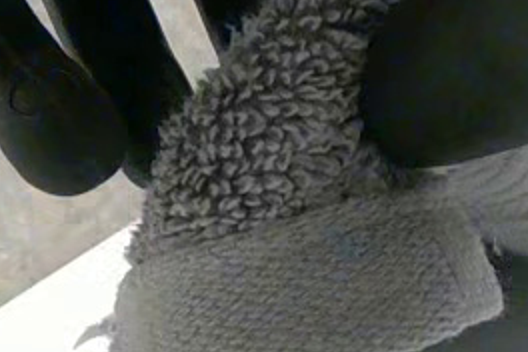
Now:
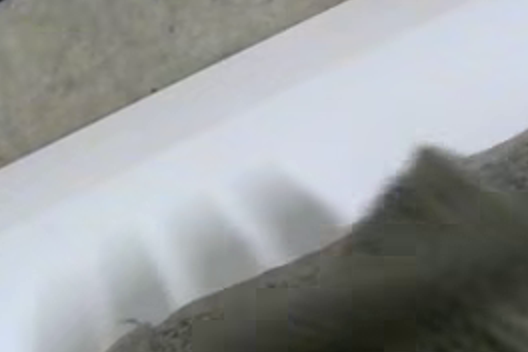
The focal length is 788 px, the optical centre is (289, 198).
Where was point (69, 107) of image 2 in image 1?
[81, 232]
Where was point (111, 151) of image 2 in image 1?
[118, 265]
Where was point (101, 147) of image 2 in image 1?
[110, 262]
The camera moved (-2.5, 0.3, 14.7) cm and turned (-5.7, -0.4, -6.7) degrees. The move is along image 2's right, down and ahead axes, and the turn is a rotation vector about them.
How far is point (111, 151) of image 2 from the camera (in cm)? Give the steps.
In image 1: (118, 265)
Lens distortion: small
With the camera's turn undone = (118, 265) rotated by (5.7, 0.4, 6.7) degrees = (122, 167)
Shift in y = 167 - 151 = 16 px
Pixels from centre = 167 - 198 = -31 px
Depth = (focal length * move down - pixels from centre * move ahead) / shift = (788 * 0.3 - (-31) * 14.7) / 16 = (236.4 - (-455.7)) / 16 = 692.1 / 16 = 43.3 cm
